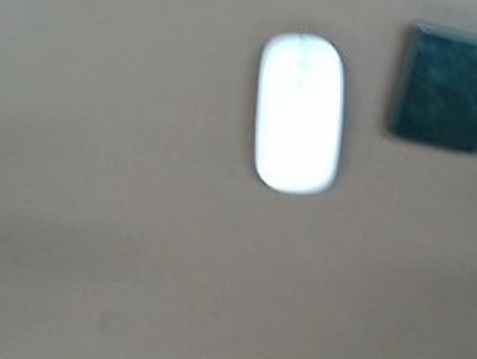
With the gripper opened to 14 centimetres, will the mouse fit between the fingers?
Yes.

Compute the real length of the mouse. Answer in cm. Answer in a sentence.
The true length of the mouse, not its pixel size, is 11.5 centimetres.

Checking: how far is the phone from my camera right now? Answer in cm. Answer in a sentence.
The photo places the phone at a depth of 47.9 centimetres.

